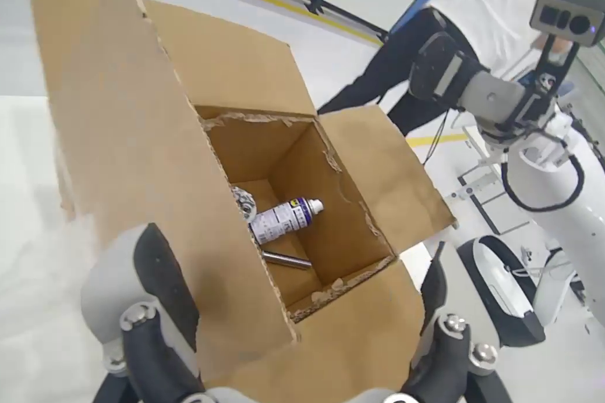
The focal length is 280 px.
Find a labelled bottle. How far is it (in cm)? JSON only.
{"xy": [296, 214], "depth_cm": 39.9}
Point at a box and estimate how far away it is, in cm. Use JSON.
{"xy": [197, 73], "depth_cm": 28.9}
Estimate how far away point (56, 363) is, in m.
0.256
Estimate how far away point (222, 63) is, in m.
0.314
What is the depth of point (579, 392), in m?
2.539
